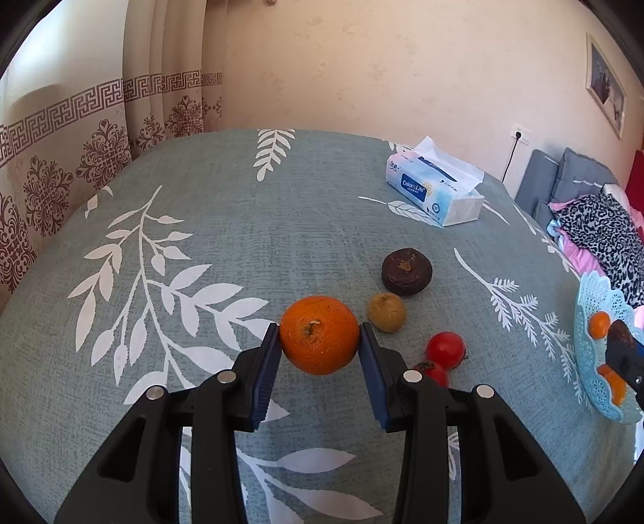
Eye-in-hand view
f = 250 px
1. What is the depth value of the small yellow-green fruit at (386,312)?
6.2 inches
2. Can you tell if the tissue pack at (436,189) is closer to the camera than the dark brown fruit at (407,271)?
No
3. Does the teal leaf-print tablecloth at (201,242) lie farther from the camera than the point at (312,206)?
No
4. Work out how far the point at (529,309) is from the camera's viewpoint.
7.8 inches
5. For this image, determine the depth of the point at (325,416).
4.8 inches
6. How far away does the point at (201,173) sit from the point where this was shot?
12.0 inches
